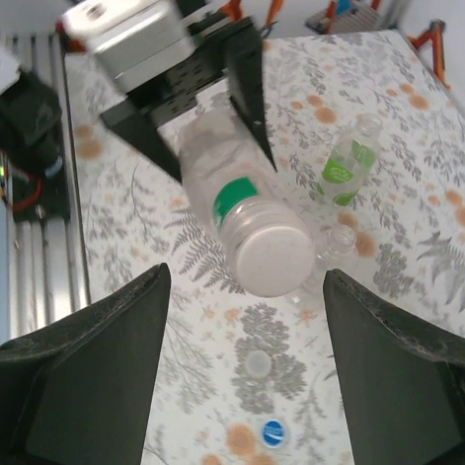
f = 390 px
If you trim the photo inward from its right edge, which gets cut off first, the green bottle at pixel (350, 163) or the blue cap at pixel (273, 432)? Answer: the green bottle
Camera's view: is rightward or leftward the way to push the green bottle at pixel (350, 163) so it ends up touching the blue cap at pixel (273, 432)? Answer: leftward
